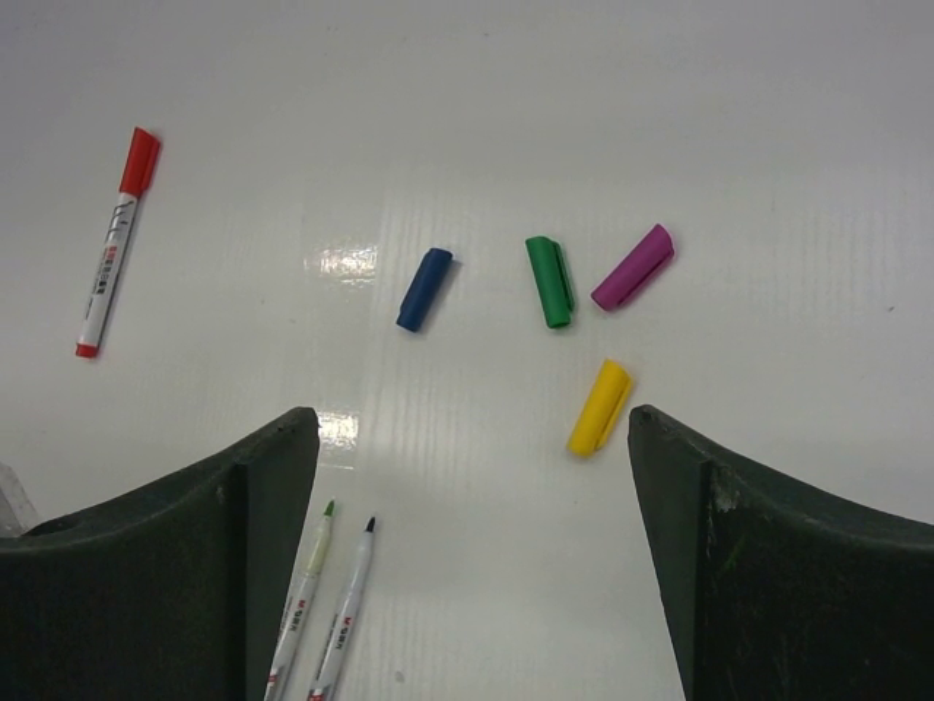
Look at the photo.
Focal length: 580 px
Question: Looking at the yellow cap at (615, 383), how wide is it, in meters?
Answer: 0.016 m

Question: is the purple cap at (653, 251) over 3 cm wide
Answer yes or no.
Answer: No.

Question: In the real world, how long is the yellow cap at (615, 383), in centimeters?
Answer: close to 4.1 cm

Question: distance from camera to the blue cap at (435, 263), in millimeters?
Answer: The blue cap at (435, 263) sits about 271 mm away.

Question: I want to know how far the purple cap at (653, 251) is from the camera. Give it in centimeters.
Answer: Close to 24.2 cm.

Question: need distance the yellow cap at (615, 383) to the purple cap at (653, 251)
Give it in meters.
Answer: That's roughly 0.058 m.

